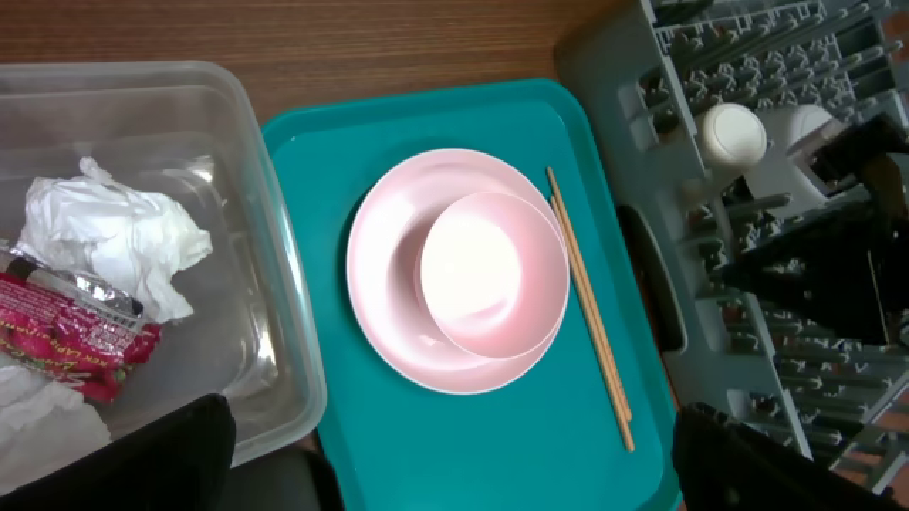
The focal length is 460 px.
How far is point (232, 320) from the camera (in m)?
0.297
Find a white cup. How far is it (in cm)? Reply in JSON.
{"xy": [733, 135], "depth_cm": 36.1}
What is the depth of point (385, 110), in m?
0.356
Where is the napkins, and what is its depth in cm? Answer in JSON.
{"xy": [115, 243], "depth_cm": 24.9}
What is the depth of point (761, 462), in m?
0.069
